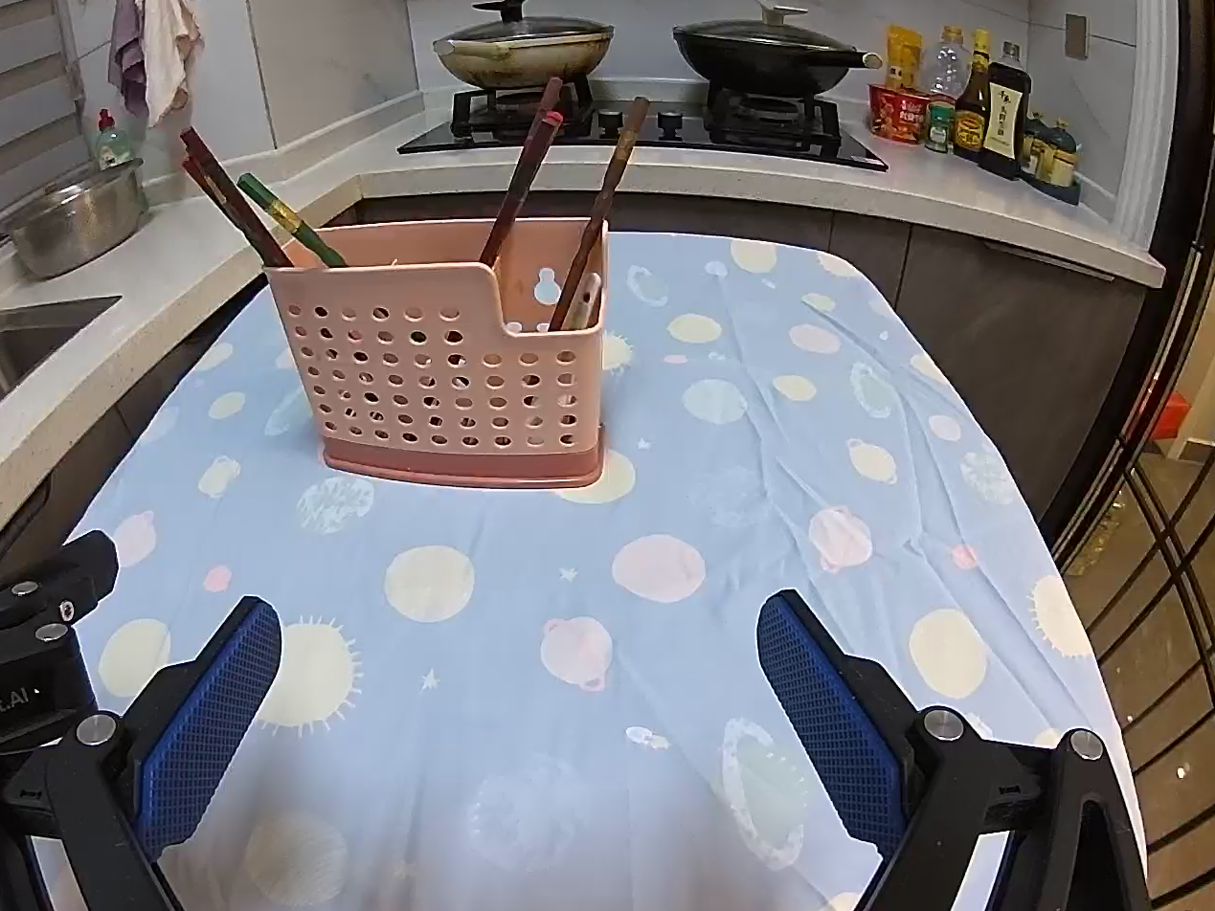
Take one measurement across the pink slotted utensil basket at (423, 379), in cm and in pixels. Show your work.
Actual size ≈ 15.9 cm
Edge pixels: (436, 221), (436, 482)
Size in the image = 482 - 221 = 261 px
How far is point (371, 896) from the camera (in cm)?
18.2
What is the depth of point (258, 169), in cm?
81.7
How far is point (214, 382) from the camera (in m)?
0.480
